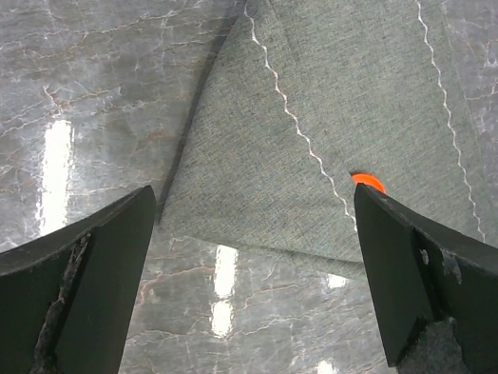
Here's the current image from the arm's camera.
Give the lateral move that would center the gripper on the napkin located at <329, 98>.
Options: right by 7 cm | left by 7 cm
right by 7 cm
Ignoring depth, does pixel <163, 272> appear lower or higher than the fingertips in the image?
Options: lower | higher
lower
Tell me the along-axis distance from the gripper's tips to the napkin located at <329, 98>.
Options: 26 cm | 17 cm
17 cm
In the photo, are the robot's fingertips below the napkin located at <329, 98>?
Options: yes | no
yes
